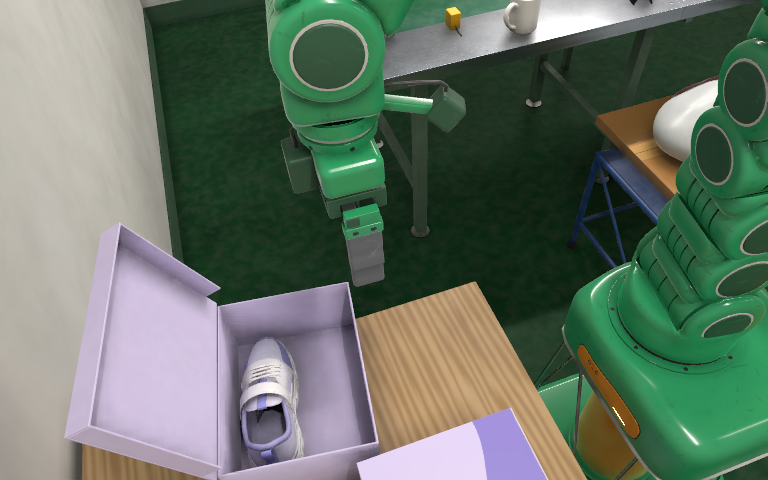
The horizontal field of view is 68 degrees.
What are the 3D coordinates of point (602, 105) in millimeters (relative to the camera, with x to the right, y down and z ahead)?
(995, -612, 2592)

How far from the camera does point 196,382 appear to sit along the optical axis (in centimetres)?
71.7

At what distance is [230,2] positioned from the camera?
10.896ft

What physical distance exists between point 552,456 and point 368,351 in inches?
12.11

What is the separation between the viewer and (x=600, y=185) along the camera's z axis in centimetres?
226.1

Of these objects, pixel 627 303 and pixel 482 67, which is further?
pixel 482 67

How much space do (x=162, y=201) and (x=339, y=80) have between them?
1899 millimetres

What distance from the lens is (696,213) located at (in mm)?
678

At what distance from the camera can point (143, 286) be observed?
2.340 feet

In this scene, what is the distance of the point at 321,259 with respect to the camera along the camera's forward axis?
2.091 metres

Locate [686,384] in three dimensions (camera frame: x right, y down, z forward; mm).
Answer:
(418, 200, 787)

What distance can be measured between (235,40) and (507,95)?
1.533 meters

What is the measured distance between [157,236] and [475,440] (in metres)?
1.445

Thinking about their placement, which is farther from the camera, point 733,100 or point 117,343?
point 117,343

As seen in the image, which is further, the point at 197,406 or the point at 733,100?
the point at 197,406

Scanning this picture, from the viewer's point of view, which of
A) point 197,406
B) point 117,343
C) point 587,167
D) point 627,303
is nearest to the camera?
point 117,343

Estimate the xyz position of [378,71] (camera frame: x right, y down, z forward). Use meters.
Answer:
(-0.004, -0.109, 0.370)

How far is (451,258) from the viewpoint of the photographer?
6.761 ft

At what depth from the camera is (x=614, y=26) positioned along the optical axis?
1.533 m

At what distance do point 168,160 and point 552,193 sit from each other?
1.620 m

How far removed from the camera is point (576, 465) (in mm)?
771

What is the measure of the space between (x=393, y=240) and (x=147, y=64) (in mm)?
1569

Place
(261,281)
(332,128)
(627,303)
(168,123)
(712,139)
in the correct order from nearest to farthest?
(332,128)
(712,139)
(627,303)
(261,281)
(168,123)
